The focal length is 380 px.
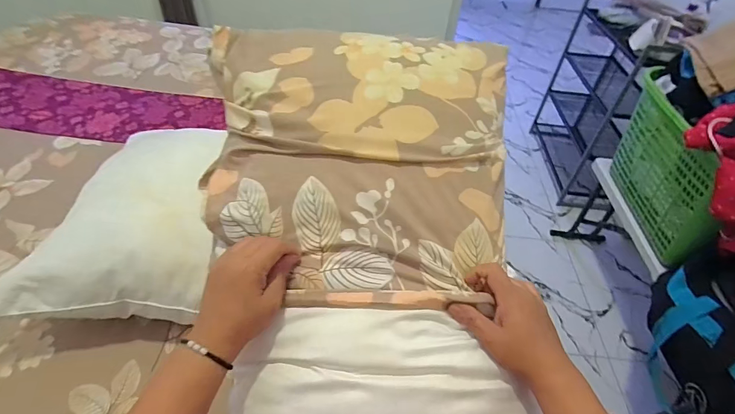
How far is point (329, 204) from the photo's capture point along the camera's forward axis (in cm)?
40.7

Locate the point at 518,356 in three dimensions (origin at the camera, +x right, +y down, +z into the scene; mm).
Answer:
(147, 147, 368)

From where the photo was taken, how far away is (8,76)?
101.3cm

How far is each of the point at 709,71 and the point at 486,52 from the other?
2.259 feet

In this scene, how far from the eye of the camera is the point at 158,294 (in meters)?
0.513

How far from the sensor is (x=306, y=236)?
1.357 feet

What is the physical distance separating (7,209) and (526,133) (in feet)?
6.802

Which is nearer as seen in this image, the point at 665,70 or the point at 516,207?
the point at 665,70

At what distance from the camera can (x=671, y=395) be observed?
31.09 inches

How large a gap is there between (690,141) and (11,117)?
158.8 cm

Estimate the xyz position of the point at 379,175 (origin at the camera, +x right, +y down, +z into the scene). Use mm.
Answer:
(14, -36, 422)

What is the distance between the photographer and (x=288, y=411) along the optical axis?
13.97 inches

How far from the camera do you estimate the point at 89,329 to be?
56.2 cm

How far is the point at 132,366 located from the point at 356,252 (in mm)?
390

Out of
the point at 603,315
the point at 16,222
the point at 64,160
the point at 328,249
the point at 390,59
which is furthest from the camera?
the point at 603,315

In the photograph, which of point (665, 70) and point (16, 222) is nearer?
point (16, 222)

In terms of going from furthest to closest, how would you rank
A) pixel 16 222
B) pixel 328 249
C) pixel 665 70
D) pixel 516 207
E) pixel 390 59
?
pixel 516 207
pixel 665 70
pixel 16 222
pixel 390 59
pixel 328 249

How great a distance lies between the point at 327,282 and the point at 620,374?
122.8 cm

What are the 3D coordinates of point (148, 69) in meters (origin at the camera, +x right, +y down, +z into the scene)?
(-0.657, -0.414, 1.128)

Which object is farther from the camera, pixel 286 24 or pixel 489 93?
pixel 286 24

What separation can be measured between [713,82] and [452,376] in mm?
942

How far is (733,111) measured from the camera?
0.787 meters

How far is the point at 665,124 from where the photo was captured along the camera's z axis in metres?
0.968
